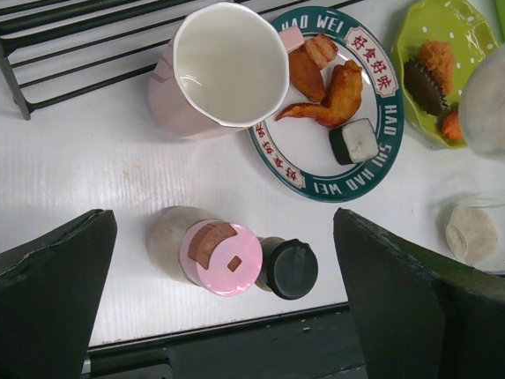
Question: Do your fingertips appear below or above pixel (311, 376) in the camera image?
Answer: above

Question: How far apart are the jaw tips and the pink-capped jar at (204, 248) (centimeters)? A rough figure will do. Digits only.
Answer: 10

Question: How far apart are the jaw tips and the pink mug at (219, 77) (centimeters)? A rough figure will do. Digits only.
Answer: 19

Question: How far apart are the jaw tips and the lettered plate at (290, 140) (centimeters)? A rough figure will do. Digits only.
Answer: 25

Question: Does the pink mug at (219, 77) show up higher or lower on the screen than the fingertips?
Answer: higher

